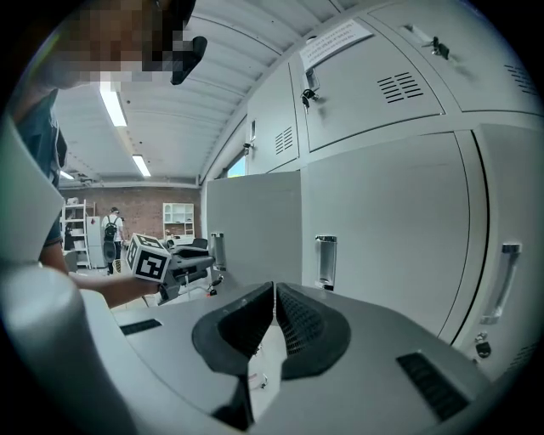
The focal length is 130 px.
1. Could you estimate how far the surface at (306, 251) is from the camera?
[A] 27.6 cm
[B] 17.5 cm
A
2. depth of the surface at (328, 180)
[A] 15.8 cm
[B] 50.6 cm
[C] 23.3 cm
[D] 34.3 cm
C
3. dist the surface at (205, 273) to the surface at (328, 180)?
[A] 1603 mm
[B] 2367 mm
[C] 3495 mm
B
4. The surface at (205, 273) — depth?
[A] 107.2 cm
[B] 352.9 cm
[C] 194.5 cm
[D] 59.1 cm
C
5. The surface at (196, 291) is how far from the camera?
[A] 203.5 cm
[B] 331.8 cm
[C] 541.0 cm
A
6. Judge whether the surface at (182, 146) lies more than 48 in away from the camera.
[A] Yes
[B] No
A
